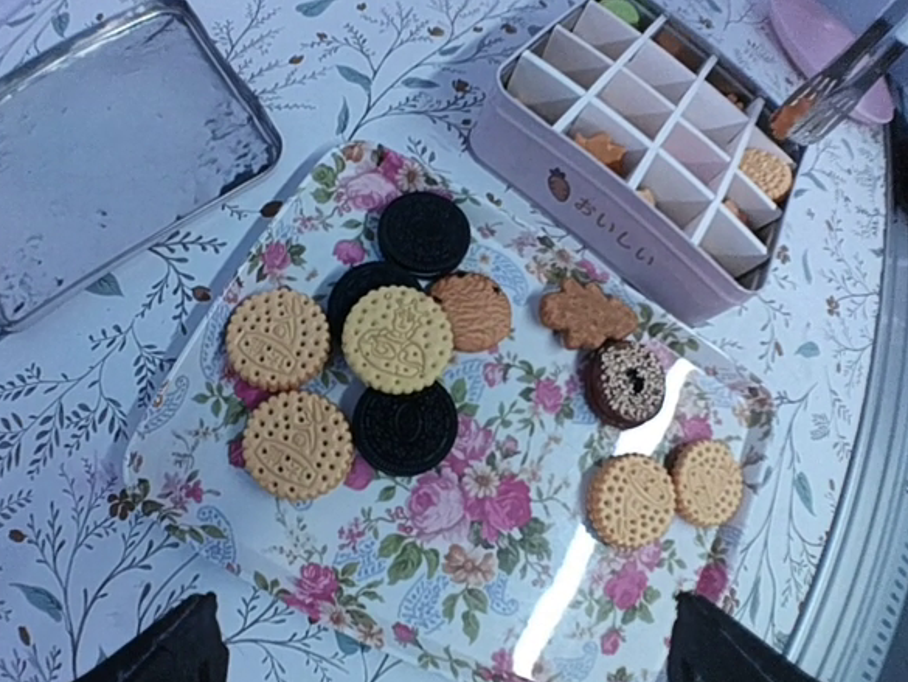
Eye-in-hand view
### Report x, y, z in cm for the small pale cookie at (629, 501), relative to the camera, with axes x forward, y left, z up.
(24.3, -9.0, -6.7)

